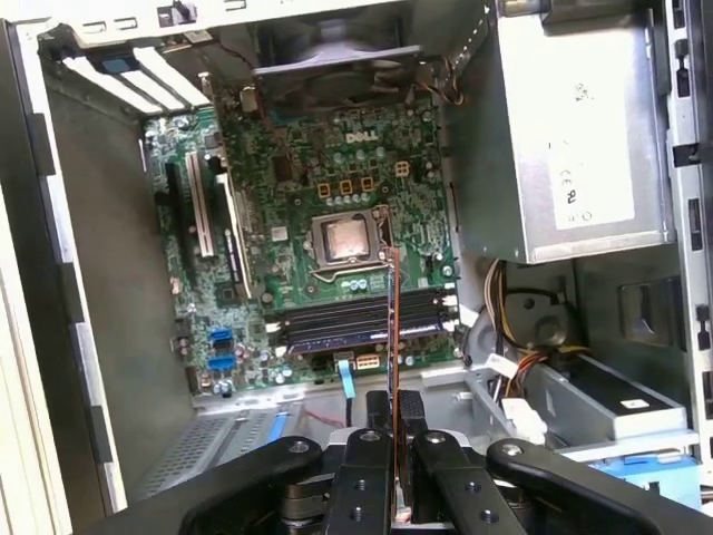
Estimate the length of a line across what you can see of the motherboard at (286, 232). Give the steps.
Physical span ≈ 24.3 cm
Endpoints: (165, 248), (447, 211)
Span in the image = √((447 − 165)² + (248 − 211)²) = 284 px
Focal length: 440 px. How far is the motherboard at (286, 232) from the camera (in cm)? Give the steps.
Depth = focal length × physical span ÷ span in the image = 440 × 24.3 ÷ 284 = 37.6 cm
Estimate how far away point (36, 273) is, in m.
0.22
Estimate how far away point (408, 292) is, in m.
0.37
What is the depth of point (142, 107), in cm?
35.0
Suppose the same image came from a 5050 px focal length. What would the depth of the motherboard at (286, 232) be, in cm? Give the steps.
Depth = focal length × physical span ÷ span in the image = 5050 × 24.3 ÷ 284 = 432.1 cm
